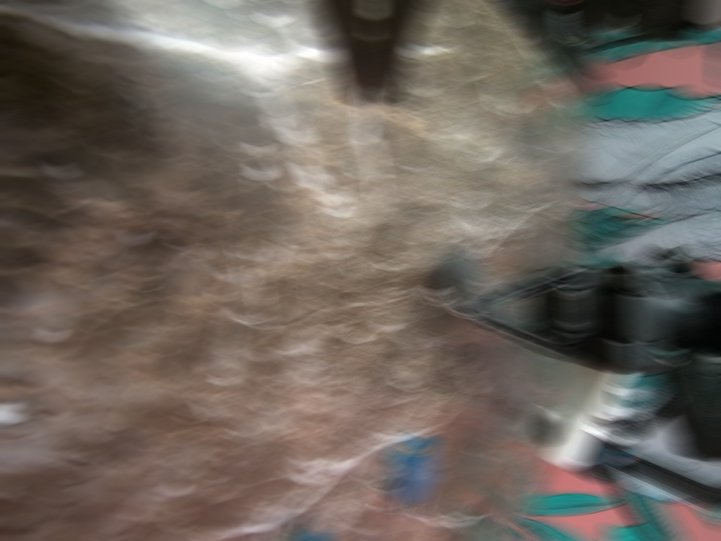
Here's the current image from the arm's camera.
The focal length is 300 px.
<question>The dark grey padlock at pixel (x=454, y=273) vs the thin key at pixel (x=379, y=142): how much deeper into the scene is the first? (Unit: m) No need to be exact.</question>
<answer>Approx. 0.04 m</answer>
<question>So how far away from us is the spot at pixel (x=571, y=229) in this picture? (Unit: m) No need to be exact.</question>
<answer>Approx. 0.55 m</answer>
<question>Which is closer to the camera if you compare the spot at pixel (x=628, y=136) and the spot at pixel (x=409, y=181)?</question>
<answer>The spot at pixel (x=409, y=181)</answer>
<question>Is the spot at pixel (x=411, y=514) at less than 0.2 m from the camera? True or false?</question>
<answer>False</answer>
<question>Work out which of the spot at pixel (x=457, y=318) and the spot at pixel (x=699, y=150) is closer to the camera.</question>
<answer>The spot at pixel (x=457, y=318)</answer>
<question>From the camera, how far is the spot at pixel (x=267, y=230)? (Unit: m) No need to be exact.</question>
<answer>Approx. 0.15 m</answer>
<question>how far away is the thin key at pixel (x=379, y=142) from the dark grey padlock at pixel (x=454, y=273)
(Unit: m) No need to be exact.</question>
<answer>Approx. 0.11 m</answer>
